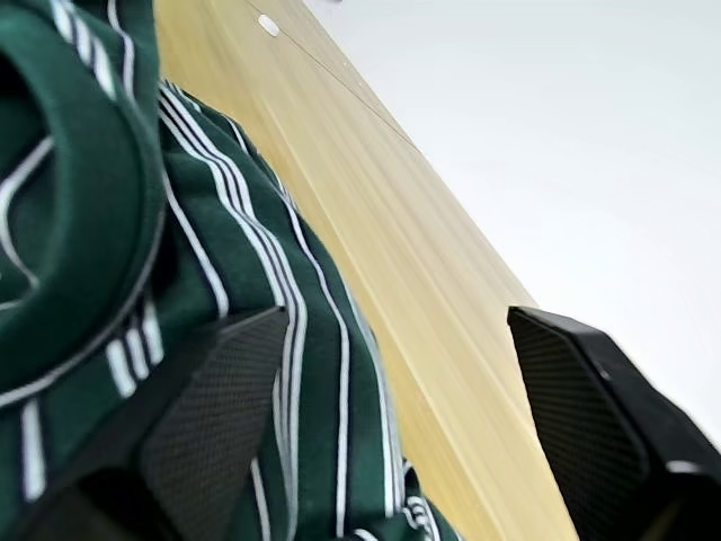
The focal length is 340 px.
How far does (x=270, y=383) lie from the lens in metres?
0.09

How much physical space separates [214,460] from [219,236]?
0.06 metres

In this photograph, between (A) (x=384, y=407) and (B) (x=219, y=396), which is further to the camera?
(A) (x=384, y=407)

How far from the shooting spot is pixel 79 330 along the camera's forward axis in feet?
0.24

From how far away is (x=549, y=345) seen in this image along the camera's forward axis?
7.6 centimetres

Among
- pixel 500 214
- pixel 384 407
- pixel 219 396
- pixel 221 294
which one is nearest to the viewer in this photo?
pixel 219 396

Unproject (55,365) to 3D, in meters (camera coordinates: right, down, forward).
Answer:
(-0.066, 0.016, 0.072)

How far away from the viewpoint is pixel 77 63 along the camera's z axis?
81 millimetres

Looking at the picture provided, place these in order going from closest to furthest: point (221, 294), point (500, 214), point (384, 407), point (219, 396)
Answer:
point (219, 396), point (221, 294), point (384, 407), point (500, 214)

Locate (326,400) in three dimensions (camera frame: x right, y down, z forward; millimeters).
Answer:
(-14, 37, 113)

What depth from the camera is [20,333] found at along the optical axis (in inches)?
2.65

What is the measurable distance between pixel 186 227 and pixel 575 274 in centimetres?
57.3

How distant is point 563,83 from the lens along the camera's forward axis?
0.54 metres

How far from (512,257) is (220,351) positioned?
593mm

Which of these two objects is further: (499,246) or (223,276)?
(499,246)

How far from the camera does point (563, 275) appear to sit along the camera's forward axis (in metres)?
0.54

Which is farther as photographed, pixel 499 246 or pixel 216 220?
pixel 499 246

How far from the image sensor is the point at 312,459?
0.10 m

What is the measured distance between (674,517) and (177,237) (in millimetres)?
118

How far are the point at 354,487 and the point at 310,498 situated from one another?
0.01 metres

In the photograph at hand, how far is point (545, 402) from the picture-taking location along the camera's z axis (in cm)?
8.0

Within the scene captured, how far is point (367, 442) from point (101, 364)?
0.08 metres

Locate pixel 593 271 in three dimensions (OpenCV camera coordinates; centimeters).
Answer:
(34.2, -2.8, 52.0)
